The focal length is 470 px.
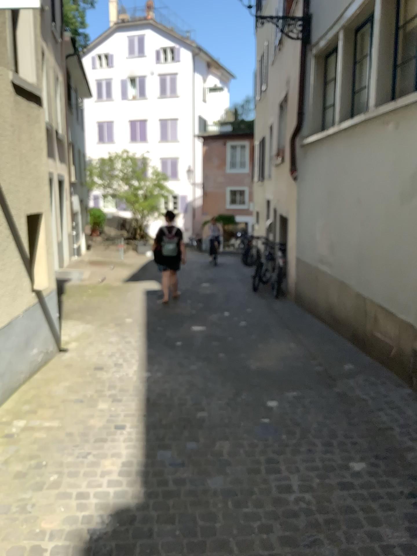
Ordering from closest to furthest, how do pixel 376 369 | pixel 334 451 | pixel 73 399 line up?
pixel 334 451 < pixel 73 399 < pixel 376 369

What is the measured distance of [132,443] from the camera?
9.96 feet

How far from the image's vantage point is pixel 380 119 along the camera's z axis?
441 cm

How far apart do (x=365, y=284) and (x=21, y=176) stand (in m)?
3.52

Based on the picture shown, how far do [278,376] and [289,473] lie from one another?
5.57 feet

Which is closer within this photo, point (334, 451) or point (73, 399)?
point (334, 451)

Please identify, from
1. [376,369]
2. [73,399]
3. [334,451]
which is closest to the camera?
[334,451]

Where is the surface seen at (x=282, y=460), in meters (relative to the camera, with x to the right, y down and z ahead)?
(0.44, 1.12, 2.85)

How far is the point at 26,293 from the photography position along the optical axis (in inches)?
163

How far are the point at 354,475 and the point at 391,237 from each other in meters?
2.36

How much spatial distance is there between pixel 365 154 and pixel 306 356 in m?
2.14

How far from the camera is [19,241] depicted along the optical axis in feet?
13.1

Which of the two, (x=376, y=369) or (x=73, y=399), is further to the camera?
(x=376, y=369)

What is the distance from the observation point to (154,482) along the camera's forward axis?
2.60m

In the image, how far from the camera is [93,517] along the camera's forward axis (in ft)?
7.56

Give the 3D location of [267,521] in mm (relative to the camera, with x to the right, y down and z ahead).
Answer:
(282, 1194, 2287)

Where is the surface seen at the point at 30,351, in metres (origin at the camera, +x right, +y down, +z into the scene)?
(-1.62, 0.68, 4.25)

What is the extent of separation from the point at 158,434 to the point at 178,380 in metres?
1.10

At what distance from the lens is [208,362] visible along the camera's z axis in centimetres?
477

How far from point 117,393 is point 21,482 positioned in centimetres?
137

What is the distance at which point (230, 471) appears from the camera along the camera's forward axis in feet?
8.90

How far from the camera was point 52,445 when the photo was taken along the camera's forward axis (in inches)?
118
